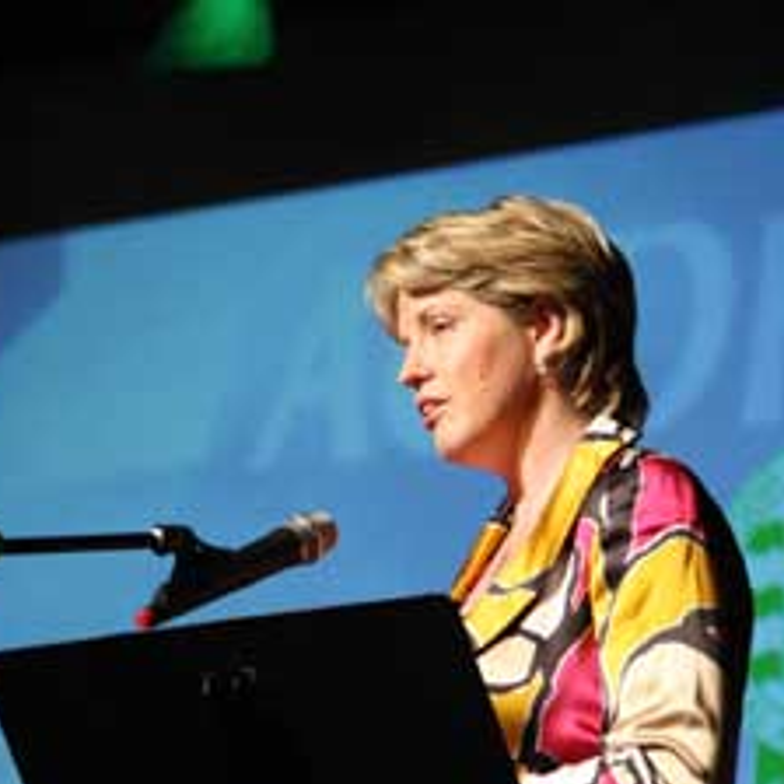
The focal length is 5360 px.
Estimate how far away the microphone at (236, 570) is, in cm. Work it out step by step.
Edge pixels: (133, 617), (339, 533)
Real size across the line of sight ≈ 20.1 cm
Size in the image = √((339 − 133)² + (617 − 533)²) = 222 px
Depth = focal length × real size / size in the image = 5360 × 20.1 / 222 = 485.3 cm
